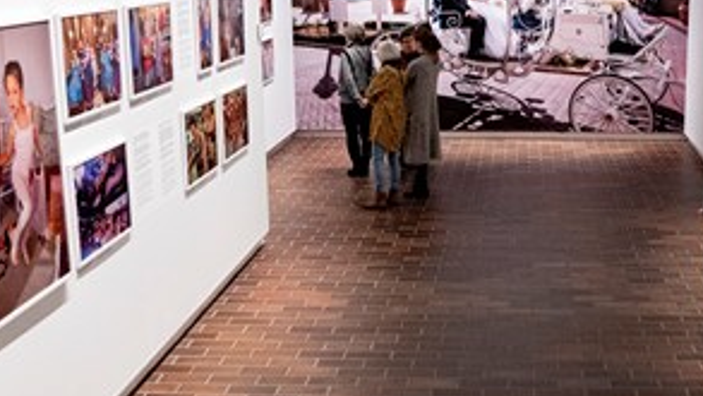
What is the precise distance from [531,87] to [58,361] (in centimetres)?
1185

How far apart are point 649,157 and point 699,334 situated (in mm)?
7549

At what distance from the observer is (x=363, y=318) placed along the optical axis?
28.2 feet

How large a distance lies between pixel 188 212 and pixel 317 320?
134 centimetres

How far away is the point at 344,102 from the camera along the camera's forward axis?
1335 centimetres

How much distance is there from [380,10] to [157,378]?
1046 cm

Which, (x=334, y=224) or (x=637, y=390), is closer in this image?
(x=637, y=390)

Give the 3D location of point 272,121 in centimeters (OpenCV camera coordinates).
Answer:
(-116, -115, 1591)

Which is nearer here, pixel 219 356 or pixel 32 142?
pixel 32 142

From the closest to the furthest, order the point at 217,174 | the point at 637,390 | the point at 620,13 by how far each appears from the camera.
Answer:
the point at 637,390
the point at 217,174
the point at 620,13

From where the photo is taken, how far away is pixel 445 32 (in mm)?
16874

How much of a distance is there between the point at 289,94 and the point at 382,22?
189 centimetres

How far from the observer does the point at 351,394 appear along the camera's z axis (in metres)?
7.09

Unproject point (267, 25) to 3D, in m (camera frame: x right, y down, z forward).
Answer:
(-1.21, -2.53, 15.61)

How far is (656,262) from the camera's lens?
977 centimetres

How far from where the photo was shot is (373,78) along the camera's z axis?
12.2 meters

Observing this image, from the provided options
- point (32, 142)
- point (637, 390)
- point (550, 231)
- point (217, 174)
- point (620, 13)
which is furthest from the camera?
point (620, 13)

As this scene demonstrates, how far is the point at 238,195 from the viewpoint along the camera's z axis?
9.74 meters

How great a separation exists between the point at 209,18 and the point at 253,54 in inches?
59.5

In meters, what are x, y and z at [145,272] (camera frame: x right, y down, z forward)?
(-1.40, 0.51, 7.45)

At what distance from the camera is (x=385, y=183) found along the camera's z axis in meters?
12.2

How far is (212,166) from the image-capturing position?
888cm
